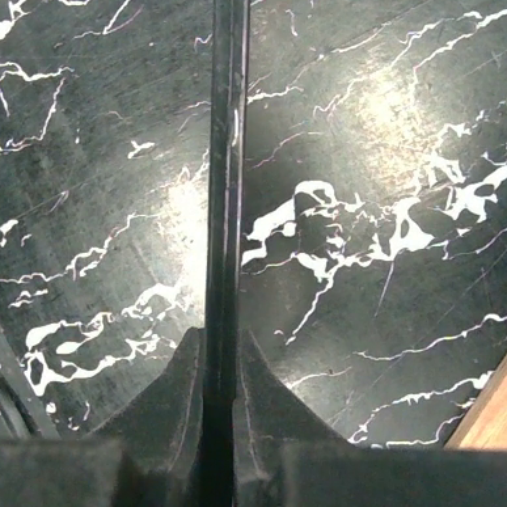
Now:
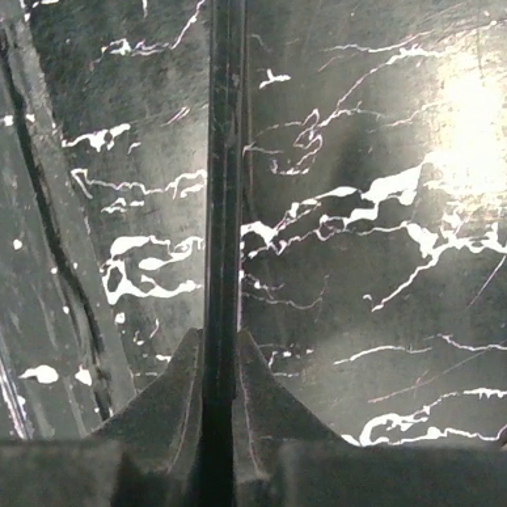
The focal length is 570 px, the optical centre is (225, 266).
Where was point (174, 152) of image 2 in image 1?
[64, 235]
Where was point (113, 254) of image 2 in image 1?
[30, 347]
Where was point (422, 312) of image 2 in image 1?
[333, 334]
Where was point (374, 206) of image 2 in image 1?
[261, 244]
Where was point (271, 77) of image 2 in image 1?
[137, 147]
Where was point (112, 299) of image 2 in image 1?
[38, 391]
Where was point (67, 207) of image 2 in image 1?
out of view
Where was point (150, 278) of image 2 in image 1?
[70, 362]
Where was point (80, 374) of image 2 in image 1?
hidden
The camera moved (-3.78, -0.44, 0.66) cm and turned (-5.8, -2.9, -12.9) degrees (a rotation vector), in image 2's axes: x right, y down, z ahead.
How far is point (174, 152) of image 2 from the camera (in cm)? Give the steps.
Same point in image 1: (64, 235)
Lens distortion: small
Without the rotation = (64, 235) rotated by (5.8, 2.9, 12.9) degrees = (110, 146)
Shift in x = 110 − 174 = -64 px
Pixels from centre = 110 − 225 = -115 px
Depth = (focal length × move right − pixels from centre × move ahead) / shift = (570 × (-3.78) − (-115) × 0.66) / (-64) = (-2154.6 − (-75.9)) / (-64) = -2078.7 / (-64) = 32.5 cm
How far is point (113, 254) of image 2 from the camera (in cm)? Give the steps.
Same point in image 1: (30, 347)
Lens distortion: small
Without the rotation = (30, 347) rotated by (5.8, 2.9, 12.9) degrees = (56, 247)
Shift in x = 56 − 113 = -57 px
Pixels from centre = 56 − 225 = -169 px
Depth = (focal length × move right − pixels from centre × move ahead) / shift = (570 × (-3.78) − (-169) × 0.66) / (-57) = (-2154.6 − (-111.54)) / (-57) = -2043.06 / (-57) = 35.8 cm
